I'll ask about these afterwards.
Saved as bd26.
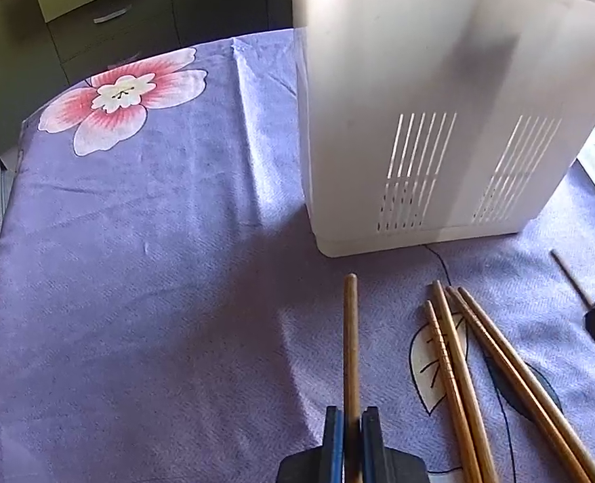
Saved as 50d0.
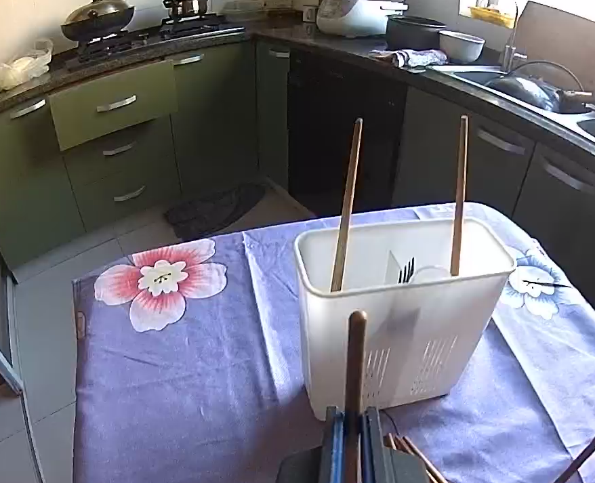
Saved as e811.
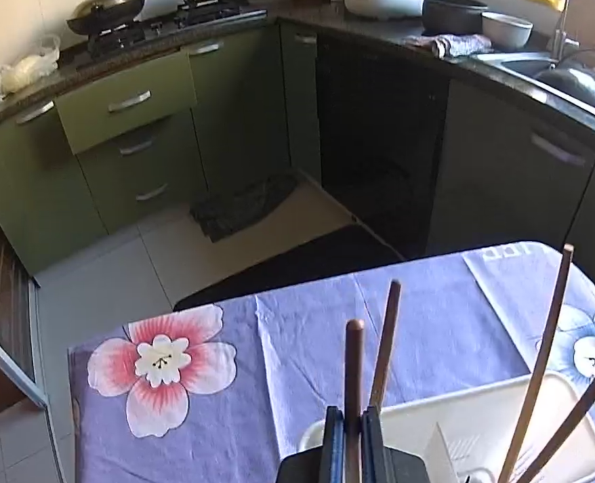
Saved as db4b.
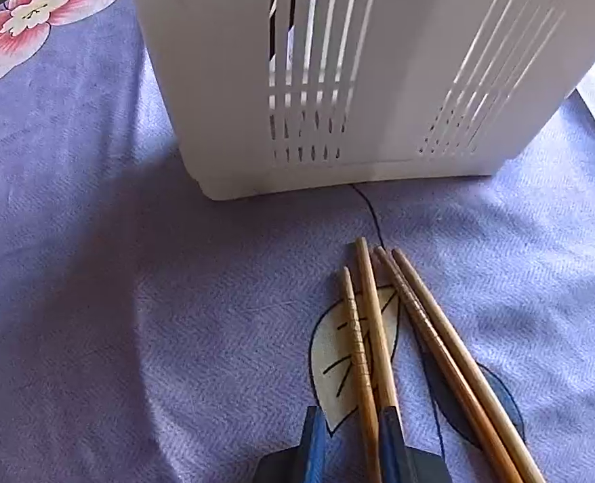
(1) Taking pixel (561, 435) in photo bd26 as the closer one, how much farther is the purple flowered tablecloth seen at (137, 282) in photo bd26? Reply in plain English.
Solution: The purple flowered tablecloth seen at (137, 282) in photo bd26 is 0.068m farther back.
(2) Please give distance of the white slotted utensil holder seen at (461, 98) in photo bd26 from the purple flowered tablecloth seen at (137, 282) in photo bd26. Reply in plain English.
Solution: Around 0.185m, point to point.
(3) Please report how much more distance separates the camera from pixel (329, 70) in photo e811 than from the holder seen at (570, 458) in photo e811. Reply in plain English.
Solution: Roughly 1.177m farther from the camera.
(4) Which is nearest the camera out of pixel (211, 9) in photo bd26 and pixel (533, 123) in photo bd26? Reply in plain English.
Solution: The nearer one is pixel (533, 123) in photo bd26.
